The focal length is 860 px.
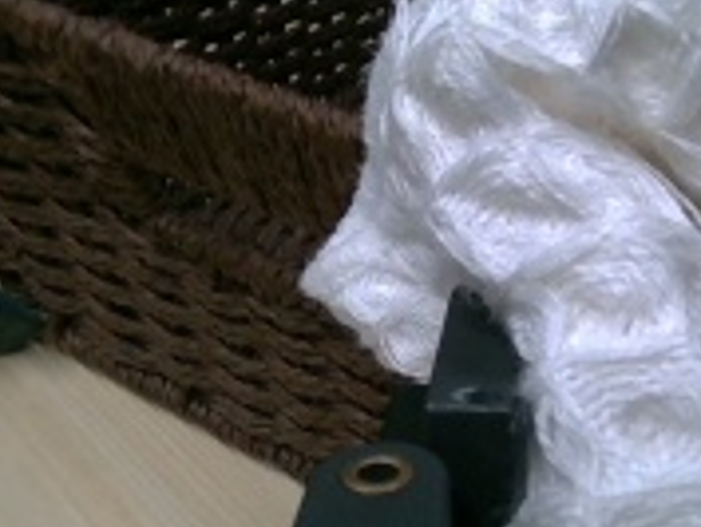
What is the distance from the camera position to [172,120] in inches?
6.59

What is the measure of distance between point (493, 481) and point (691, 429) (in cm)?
1.8

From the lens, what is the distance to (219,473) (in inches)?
9.76

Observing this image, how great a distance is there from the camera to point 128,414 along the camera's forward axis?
27.1 centimetres

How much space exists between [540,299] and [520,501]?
1.9 centimetres

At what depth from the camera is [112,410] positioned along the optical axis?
27.3cm

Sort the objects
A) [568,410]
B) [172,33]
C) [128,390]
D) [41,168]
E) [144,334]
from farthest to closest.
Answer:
[172,33], [128,390], [144,334], [41,168], [568,410]

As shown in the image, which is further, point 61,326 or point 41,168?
point 61,326

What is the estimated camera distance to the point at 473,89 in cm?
8.6

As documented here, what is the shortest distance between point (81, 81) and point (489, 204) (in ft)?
0.377

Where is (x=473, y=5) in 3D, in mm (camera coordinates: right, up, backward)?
(12, 25, -84)

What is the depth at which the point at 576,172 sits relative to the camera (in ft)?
0.269

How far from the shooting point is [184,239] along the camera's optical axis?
0.207 meters

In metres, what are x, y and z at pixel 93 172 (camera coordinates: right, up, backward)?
(-0.056, 0.020, -0.208)

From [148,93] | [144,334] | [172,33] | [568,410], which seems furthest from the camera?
[172,33]

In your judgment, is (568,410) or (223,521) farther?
(223,521)

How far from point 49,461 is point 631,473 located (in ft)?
0.727

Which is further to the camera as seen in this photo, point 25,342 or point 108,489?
point 25,342

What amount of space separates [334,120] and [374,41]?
0.249m

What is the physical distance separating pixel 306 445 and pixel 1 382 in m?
0.113

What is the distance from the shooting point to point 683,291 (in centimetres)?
7.7

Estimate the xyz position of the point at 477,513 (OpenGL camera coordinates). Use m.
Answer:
(0.011, -0.022, -0.076)

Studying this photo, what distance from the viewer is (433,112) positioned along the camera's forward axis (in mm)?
89
